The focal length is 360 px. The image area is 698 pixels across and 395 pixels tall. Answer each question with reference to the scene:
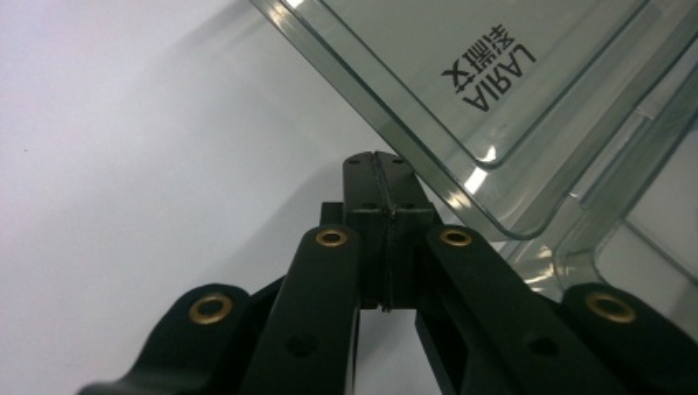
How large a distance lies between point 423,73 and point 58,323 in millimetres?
134

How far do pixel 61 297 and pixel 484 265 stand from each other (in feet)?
0.356

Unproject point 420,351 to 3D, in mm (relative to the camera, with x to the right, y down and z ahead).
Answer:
(20, 43, 100)

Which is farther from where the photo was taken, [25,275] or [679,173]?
[679,173]

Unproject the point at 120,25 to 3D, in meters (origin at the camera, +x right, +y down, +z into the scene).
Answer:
(-0.078, -0.059, 0.121)

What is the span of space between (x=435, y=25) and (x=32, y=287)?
0.152 meters

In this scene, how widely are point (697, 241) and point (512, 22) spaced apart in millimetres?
99

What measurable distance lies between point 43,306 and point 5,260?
0.057ft

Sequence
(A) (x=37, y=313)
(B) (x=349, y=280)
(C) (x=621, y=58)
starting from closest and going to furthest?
1. (B) (x=349, y=280)
2. (A) (x=37, y=313)
3. (C) (x=621, y=58)

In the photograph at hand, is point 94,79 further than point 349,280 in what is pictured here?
Yes

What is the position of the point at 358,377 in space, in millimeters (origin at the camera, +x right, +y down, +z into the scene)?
(2, 49, 97)

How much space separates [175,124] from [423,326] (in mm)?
95

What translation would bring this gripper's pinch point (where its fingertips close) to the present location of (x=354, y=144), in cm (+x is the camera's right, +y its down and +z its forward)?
(-0.3, -1.3, 0.9)

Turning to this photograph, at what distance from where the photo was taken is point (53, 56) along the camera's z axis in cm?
11.6

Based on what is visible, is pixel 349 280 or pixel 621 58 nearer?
pixel 349 280

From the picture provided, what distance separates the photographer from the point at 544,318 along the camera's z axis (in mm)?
56

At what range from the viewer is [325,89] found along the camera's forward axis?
12.2 cm

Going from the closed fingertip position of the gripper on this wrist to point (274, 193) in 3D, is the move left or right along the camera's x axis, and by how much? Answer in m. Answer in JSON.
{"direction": "left", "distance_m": 0.028}

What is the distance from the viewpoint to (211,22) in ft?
0.410

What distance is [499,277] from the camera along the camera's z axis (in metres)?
0.066

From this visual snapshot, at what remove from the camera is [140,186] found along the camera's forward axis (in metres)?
0.106

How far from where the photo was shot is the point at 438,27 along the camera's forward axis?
0.133 m

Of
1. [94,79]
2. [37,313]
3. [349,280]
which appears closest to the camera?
[349,280]

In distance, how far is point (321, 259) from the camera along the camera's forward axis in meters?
0.071

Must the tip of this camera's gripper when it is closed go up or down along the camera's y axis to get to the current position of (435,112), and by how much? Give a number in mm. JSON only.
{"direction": "up", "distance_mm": 25}

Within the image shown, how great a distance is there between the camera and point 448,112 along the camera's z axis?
123 mm

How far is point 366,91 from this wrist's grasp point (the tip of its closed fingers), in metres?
0.035
